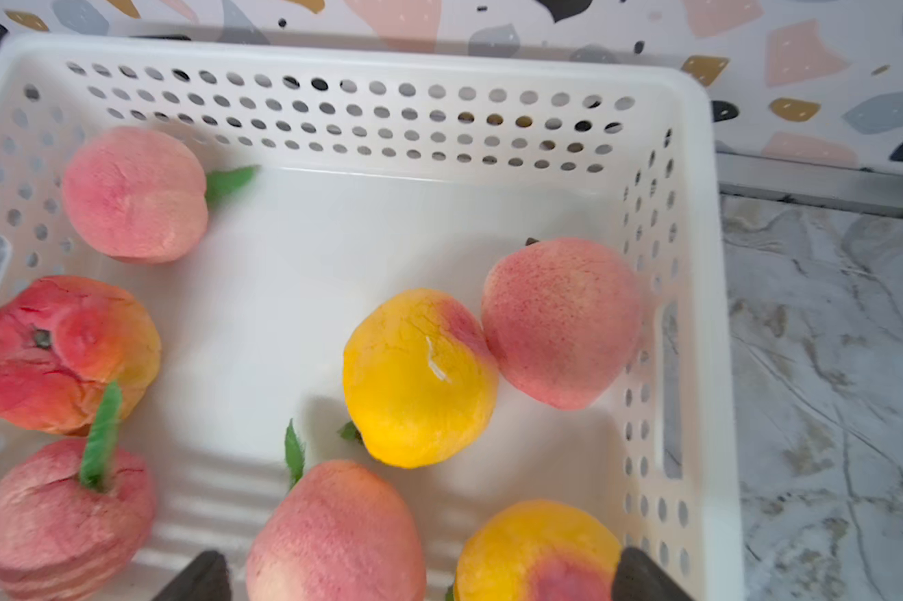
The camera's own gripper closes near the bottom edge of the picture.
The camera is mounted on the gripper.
**Question:** Determine whether the pink peach located at (132, 179) is positioned to the right of the gripper in the frame.
[A] Yes [B] No
**Answer:** B

**Question:** In the tool frame, what's the up-or-down component of the offset to the white perforated plastic basket located at (429, 159) from the tool axis?
[A] 43 millimetres up [B] 43 millimetres down
**Answer:** A

**Question:** What depth does the camera see the pink peach located at (132, 179) at?
[A] 65 millimetres [B] 121 millimetres [C] 223 millimetres
**Answer:** C

**Question:** What is the distance between the camera and the white perforated plastic basket located at (429, 159)?
[A] 157 millimetres [B] 267 millimetres [C] 54 millimetres [D] 92 millimetres
**Answer:** B

**Question:** Estimate the left/right move needed to align the gripper with the white perforated plastic basket located at (429, 159).
**Answer:** 2 millimetres right.

**Question:** you need to point at the pink peach located at (132, 179) - up or down in your camera picture?
[A] up [B] down
**Answer:** A

